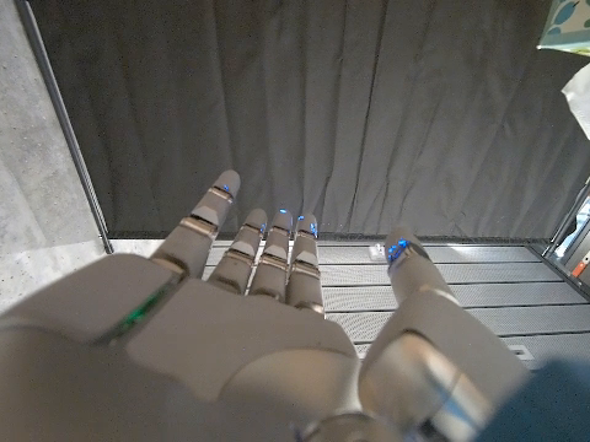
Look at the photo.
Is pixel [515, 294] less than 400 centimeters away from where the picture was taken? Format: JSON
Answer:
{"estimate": true}
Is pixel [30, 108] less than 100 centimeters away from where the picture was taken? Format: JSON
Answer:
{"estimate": true}
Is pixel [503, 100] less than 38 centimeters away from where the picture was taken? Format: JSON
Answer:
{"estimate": false}
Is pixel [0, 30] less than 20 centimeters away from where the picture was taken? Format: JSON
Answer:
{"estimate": false}
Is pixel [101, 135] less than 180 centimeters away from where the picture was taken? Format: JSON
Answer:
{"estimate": true}
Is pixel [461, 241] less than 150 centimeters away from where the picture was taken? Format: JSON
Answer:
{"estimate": true}
